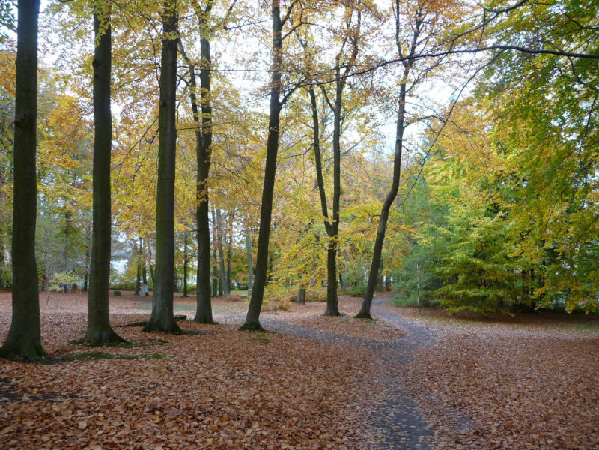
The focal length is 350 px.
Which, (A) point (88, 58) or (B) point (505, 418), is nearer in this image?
(B) point (505, 418)

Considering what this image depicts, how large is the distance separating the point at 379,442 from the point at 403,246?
1718 cm

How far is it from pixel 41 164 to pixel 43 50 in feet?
14.5

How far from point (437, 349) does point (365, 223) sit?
6.19 metres

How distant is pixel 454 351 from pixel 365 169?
11.4m

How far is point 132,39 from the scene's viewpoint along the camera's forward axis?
834 centimetres

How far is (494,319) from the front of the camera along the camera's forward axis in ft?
55.3

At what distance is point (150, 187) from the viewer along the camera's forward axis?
1051 cm

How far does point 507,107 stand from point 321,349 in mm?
6780

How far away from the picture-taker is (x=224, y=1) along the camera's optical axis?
10.2m

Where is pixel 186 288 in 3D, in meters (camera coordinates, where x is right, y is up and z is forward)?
(-9.36, -5.22, 28.53)

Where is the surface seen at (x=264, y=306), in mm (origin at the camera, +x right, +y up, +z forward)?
(-1928, -4498, 19141)

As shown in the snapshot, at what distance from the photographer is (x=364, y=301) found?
13977 mm

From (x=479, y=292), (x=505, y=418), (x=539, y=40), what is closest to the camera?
(x=505, y=418)

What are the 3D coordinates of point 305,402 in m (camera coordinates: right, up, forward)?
(0.08, -2.58, 5.03)

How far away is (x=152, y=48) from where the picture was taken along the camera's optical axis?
8.39 meters

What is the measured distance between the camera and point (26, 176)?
4793 mm

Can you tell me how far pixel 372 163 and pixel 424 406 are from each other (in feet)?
61.6

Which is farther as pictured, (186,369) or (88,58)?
(88,58)

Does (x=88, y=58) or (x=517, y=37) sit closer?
(x=517, y=37)

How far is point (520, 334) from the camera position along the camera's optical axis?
1195cm

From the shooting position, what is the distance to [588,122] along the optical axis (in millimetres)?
5965

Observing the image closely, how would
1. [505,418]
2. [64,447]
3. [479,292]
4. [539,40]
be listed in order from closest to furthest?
[64,447] < [505,418] < [539,40] < [479,292]
